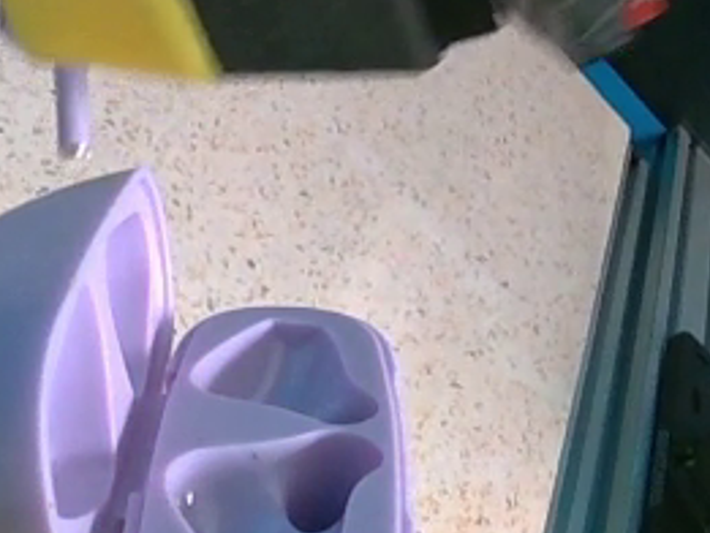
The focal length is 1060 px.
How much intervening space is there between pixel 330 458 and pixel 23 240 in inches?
1.12

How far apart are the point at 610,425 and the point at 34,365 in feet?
1.481

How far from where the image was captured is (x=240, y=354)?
0.093m

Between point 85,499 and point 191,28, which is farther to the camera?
point 191,28

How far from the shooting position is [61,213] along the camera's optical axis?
0.275 feet

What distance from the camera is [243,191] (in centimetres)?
38.1

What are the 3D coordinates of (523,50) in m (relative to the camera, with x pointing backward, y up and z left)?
(-0.613, 0.124, -0.095)

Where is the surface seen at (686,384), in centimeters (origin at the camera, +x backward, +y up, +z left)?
(-53.1, -5.7, -15.9)

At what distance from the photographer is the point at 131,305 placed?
0.290 feet

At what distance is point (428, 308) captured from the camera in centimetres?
42.6

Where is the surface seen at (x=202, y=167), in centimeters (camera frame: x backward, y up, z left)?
(-37.2, 3.5, 5.4)

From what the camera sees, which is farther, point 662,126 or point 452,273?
point 662,126

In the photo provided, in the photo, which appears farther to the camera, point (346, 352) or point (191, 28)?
point (191, 28)

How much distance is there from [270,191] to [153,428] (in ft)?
1.018

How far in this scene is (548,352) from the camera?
1.556 feet

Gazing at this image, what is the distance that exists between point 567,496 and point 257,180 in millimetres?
177

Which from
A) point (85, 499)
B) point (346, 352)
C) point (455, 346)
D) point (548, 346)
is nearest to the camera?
point (85, 499)

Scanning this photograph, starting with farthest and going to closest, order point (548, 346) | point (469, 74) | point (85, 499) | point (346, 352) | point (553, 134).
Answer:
point (553, 134)
point (469, 74)
point (548, 346)
point (346, 352)
point (85, 499)

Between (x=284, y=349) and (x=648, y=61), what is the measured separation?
2.168 ft

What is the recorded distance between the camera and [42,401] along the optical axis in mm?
64

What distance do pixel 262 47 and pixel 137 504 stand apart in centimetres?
9.8

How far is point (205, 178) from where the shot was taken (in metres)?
0.370

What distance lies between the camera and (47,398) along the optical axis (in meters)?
0.065
